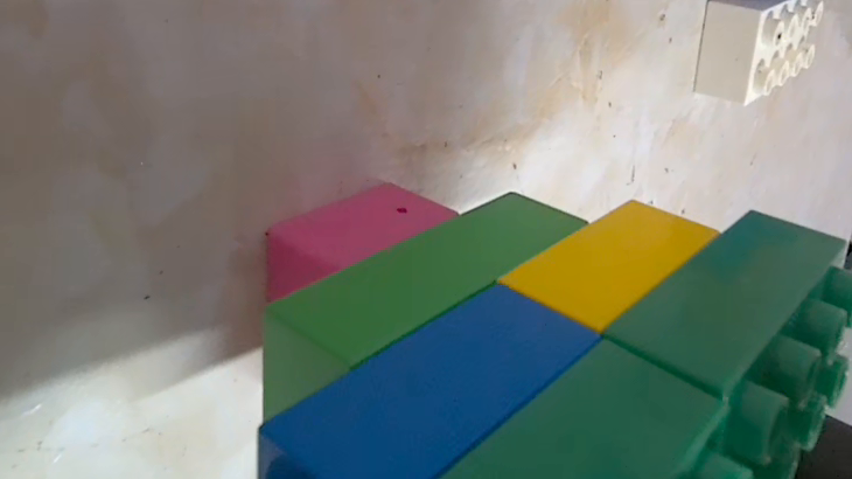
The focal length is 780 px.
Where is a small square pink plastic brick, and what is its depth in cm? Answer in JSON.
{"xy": [343, 234], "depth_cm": 13.8}
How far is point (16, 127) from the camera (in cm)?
9.8
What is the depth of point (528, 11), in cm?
18.3
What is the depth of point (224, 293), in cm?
13.2
